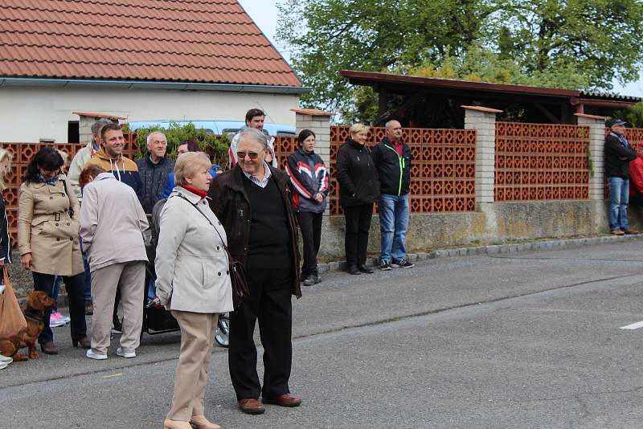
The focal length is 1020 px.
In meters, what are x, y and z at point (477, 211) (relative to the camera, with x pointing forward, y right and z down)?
(17.47, 2.66, -0.05)

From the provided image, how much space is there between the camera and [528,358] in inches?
328

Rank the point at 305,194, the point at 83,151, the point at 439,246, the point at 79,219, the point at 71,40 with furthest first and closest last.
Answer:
the point at 71,40, the point at 439,246, the point at 305,194, the point at 83,151, the point at 79,219

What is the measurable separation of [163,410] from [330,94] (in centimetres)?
3828

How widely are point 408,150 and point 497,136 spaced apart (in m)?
3.53

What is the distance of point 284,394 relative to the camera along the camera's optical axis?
22.9ft

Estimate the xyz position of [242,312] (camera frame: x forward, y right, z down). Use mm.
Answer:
(6824, -529, 658)

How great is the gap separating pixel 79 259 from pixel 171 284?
11.2ft

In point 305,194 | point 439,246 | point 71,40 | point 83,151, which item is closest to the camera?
point 83,151

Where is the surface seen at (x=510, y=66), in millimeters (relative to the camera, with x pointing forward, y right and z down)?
(32688, 6056, -4745)

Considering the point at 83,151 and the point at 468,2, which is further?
the point at 468,2

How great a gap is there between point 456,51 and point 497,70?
37.6ft

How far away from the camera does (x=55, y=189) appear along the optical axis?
30.5 feet

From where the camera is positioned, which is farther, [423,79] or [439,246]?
[423,79]

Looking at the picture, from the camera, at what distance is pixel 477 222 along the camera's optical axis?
56.6ft

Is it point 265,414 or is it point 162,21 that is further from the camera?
point 162,21

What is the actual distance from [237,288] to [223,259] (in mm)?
240

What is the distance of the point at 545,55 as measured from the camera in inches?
1619

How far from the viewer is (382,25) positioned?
4375 centimetres

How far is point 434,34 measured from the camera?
41.8 meters

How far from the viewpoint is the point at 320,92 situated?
44812mm

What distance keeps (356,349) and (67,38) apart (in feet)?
45.6

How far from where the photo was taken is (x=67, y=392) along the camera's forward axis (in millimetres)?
7469
